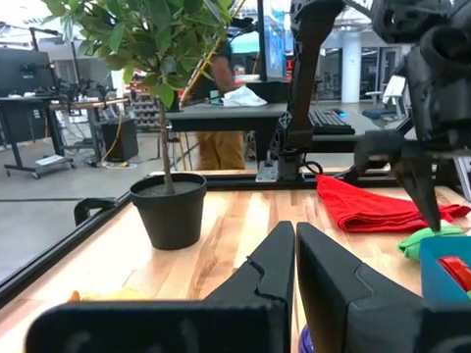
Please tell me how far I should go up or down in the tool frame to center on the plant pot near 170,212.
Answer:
15.7 cm down
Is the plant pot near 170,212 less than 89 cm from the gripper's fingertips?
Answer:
yep
